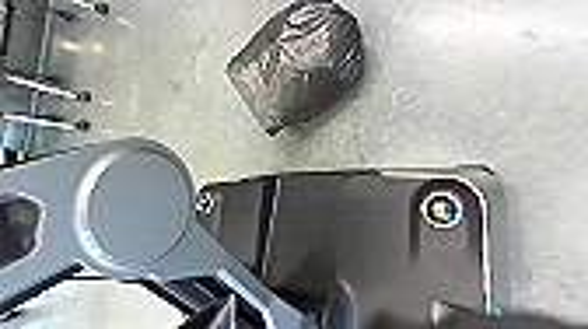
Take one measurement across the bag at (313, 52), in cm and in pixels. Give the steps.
Real span ≈ 31.6 cm
Edges: (247, 98), (356, 23)
Apparent span = √((356 - 247)² + (98 - 23)²) = 132 px
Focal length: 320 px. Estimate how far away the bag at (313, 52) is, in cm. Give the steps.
Distance from the camera = focal length × real span / apparent span = 320 × 31.6 / 132 = 76.6 cm
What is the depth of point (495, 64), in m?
0.686
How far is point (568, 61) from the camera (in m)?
0.616
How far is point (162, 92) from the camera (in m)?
1.400
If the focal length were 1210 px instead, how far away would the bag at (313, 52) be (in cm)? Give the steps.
Distance from the camera = focal length × real span / apparent span = 1210 × 31.6 / 132 = 289.7 cm
